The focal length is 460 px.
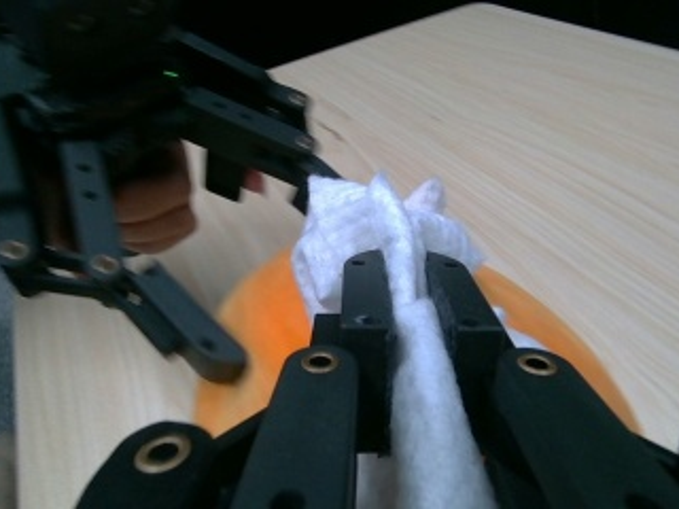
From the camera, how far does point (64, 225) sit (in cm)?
16.2

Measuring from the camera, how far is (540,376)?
64 mm

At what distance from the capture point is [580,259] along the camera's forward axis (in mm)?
256

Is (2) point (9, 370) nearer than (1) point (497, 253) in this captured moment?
No

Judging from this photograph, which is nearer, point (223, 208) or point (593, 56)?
point (223, 208)

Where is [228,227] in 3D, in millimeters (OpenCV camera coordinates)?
(-78, -19, 327)

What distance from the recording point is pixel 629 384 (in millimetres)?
199

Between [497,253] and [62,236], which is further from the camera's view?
[497,253]

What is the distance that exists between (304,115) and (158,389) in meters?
0.153

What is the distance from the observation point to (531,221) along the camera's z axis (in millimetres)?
286

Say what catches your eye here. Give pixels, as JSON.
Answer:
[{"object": "wipe", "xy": [372, 217]}, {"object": "orange plush", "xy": [255, 308]}]

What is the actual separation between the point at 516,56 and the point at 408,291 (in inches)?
18.62

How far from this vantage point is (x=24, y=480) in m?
0.208

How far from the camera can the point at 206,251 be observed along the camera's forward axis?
31.1 cm

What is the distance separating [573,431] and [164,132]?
0.537 ft

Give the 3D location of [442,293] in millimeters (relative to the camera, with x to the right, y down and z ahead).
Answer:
(19, 7, 86)

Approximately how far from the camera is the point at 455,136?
372mm

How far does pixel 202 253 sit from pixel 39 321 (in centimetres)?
10.3
